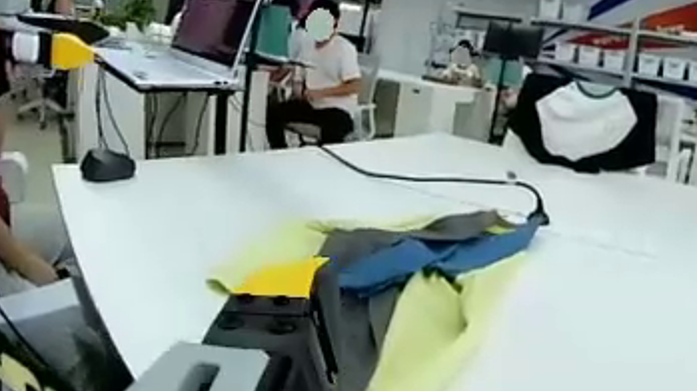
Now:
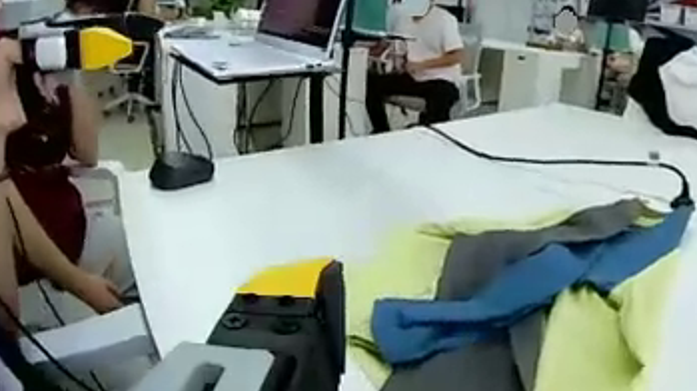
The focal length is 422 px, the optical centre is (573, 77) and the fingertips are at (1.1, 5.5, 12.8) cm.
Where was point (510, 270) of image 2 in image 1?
[374, 256]
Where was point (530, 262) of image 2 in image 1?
[390, 251]
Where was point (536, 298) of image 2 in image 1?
[392, 276]
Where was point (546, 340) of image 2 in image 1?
[397, 308]
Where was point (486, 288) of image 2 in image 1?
[352, 267]
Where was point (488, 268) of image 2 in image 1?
[356, 254]
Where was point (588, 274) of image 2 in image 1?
[437, 262]
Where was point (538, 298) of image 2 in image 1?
[394, 276]
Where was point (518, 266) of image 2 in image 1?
[380, 253]
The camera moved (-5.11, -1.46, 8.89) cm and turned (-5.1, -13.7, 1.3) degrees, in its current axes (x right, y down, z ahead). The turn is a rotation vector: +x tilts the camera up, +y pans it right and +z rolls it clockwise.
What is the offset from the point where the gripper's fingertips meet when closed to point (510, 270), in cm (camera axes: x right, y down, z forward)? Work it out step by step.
Match in image 1: (374, 256)
Lens distortion: too large to triangulate
Depth by eye ≈ 33.6 cm
Right of the camera ≈ -5.5 cm
Down from the camera ≈ 16.7 cm
Offset = (right, down, depth) − fingertips = (-5.5, 16.7, 33.6) − (1.1, 5.5, 12.8) = (-6.6, 11.2, 20.8) cm
Would closing now pinch that exact spot? no
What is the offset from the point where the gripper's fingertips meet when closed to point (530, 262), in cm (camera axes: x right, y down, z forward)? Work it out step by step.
Match in image 1: (390, 251)
Lens distortion: too large to triangulate
Depth by eye ≈ 34.5 cm
Right of the camera ≈ -3.8 cm
Down from the camera ≈ 16.3 cm
Offset = (right, down, depth) − fingertips = (-3.8, 16.3, 34.5) − (1.1, 5.5, 12.8) = (-4.9, 10.8, 21.7) cm
Would closing now pinch that exact spot? no
